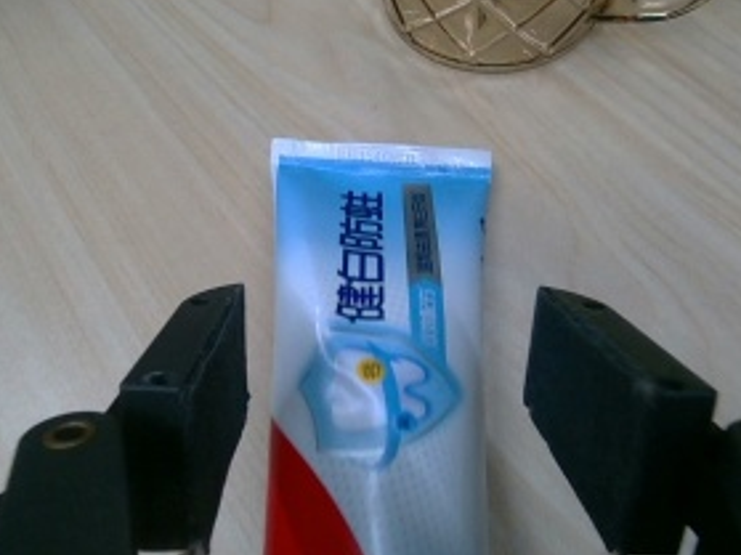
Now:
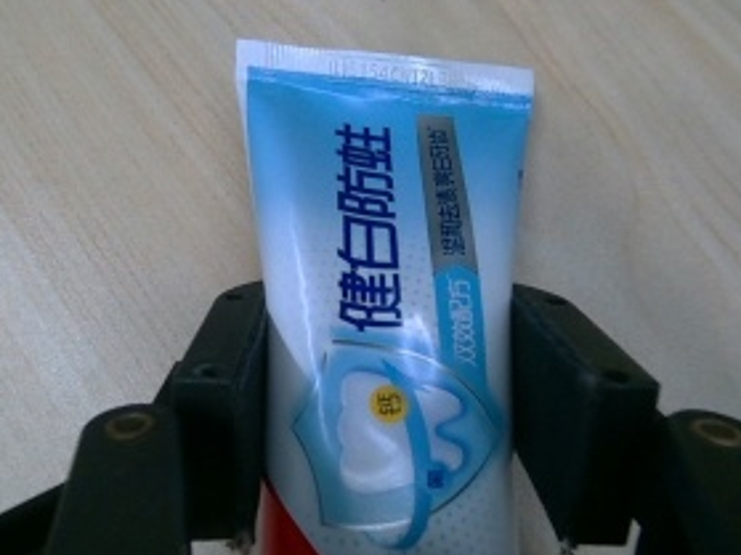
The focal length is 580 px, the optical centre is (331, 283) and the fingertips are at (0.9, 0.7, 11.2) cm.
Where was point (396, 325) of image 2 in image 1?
[379, 319]
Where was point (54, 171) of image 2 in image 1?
[132, 234]
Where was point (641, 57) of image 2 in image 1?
[574, 136]
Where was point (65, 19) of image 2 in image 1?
[146, 133]
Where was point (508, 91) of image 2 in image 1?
[472, 165]
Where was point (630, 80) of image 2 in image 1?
[566, 153]
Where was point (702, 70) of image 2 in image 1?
[623, 143]
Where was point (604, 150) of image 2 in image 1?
[548, 203]
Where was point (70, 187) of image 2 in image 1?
[142, 245]
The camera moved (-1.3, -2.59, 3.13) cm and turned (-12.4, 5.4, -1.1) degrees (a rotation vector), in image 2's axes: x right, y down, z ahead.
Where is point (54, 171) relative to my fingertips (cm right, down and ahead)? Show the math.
In image 1: (132, 234)
Lens distortion: small
Without the rotation = (132, 234) rotated by (12.4, -5.4, 1.1) degrees = (60, 94)
Parallax in y = 94 - 171 = -77 px
Pixels from centre = 94 - 283 = -189 px
Depth = (focal length * move down - pixels from centre * move ahead) / parallax = (580 * (-2.59) - (-189) * 3.13) / (-77) = (-1502.2 - (-591.57)) / (-77) = -910.63 / (-77) = 11.8 cm
Right of the camera = (x - centre x) * depth / focal length = (54 - 331) * 11.8 / 580 = -5.6 cm
Down from the camera = (y - centre y) * depth / focal length = (171 - 283) * 11.8 / 580 = -2.3 cm
From the fingertips = (right, down, depth) - fingertips = (-5.6, -2.3, 11.8) - (0.9, 0.7, 11.2) = (-6.5, -3.0, 0.6) cm
Between the fingers? no
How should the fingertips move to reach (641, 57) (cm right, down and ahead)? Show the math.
In image 1: (574, 136)
Lens distortion: small
Without the rotation = (574, 136) rotated by (12.4, -5.4, 1.1) degrees = (533, 5)
Parallax in x = 533 - 641 = -108 px
Pixels from centre = 533 - 331 = 202 px
Depth = (focal length * move right - pixels from centre * move ahead) / parallax = (580 * (-1.3) - 202 * 3.13) / (-108) = (-754 - 632.26) / (-108) = -1386.26 / (-108) = 12.8 cm
Right of the camera = (x - centre x) * depth / focal length = (641 - 331) * 12.8 / 580 = 6.8 cm
Down from the camera = (y - centre y) * depth / focal length = (57 - 283) * 12.8 / 580 = -5.0 cm
From the fingertips = (right, down, depth) - fingertips = (6.8, -5.0, 12.8) - (0.9, 0.7, 11.2) = (5.9, -5.7, 1.6) cm
Between the fingers? no
